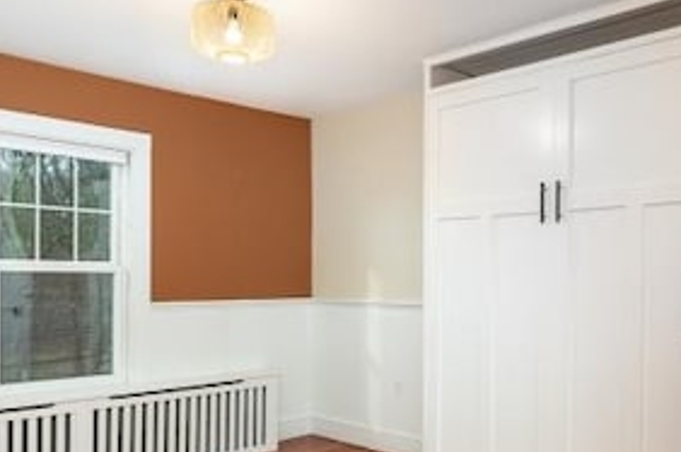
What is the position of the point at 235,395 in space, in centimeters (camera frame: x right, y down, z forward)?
(-67, 114, 464)

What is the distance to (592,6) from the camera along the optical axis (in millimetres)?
3074

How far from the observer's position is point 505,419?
11.0 ft

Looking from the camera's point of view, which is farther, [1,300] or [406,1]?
[1,300]

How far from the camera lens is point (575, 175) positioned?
10.1 ft

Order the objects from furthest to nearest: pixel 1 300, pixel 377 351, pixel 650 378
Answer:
pixel 377 351
pixel 1 300
pixel 650 378

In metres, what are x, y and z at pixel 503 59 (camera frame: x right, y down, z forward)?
(0.93, -0.92, 3.78)

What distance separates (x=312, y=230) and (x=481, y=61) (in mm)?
2065

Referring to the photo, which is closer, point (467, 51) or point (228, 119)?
point (467, 51)

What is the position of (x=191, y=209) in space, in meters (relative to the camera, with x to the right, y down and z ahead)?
(-0.94, -0.09, 4.76)

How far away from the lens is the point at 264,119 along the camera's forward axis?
5.17 meters

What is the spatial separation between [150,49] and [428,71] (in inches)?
58.7

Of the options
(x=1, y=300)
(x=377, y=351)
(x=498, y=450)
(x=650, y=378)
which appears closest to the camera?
(x=650, y=378)

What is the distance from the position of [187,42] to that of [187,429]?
2.34m

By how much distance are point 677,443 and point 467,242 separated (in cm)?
146

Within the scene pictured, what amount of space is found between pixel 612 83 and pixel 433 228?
1.25 meters

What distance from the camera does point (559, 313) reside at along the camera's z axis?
312cm

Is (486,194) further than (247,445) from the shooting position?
No

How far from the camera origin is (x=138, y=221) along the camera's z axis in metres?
4.52

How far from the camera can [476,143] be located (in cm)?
355

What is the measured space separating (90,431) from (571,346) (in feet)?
9.04

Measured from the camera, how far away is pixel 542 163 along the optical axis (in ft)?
10.6

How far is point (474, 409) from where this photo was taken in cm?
351
